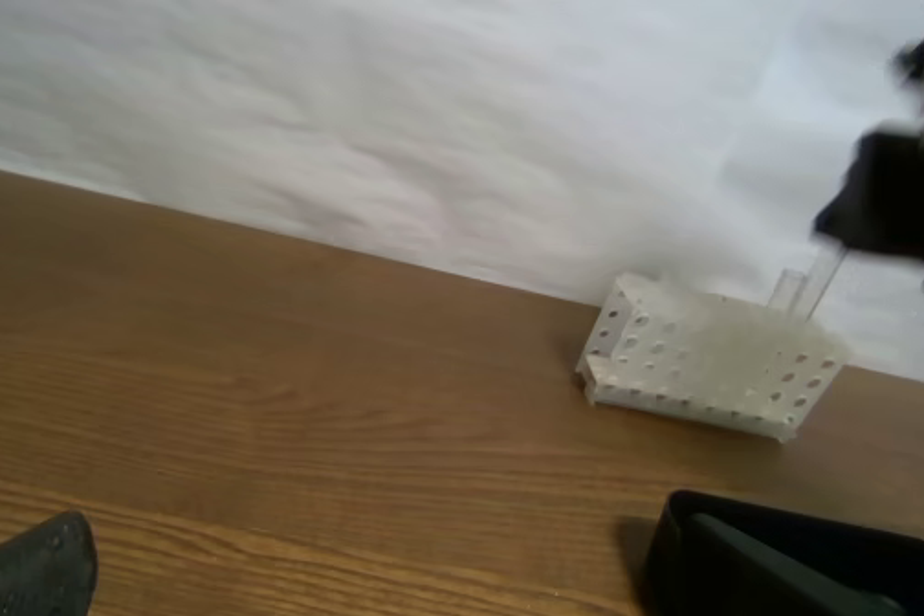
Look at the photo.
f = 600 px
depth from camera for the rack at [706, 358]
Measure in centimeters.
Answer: about 46.5 centimeters
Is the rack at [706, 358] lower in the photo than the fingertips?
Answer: no
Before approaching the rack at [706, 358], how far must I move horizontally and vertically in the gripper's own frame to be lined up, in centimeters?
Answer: 23.5 centimeters right, 15.2 centimeters down
